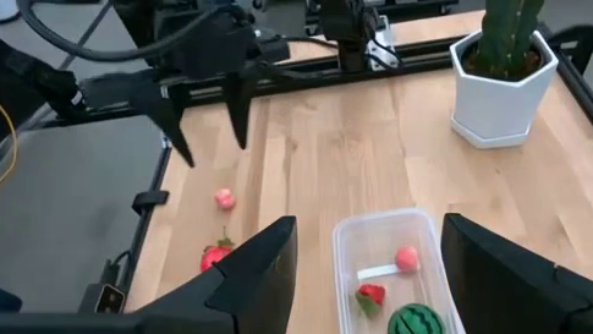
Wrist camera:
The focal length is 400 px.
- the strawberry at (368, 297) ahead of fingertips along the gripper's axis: 29.0 centimetres
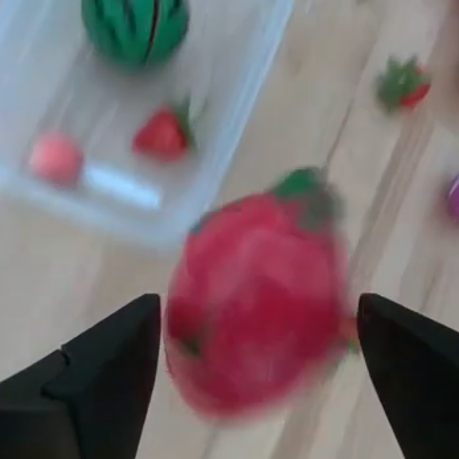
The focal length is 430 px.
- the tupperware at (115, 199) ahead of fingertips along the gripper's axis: 17.4 centimetres
